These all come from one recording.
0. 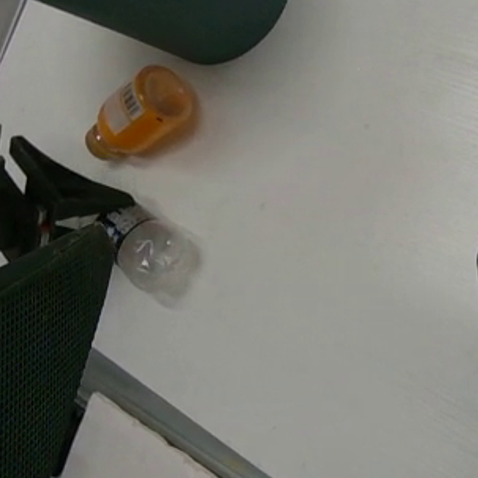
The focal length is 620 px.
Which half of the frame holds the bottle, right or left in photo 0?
left
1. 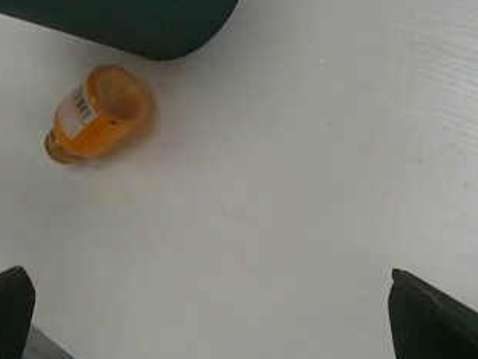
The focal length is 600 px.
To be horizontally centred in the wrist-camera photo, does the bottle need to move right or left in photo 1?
right
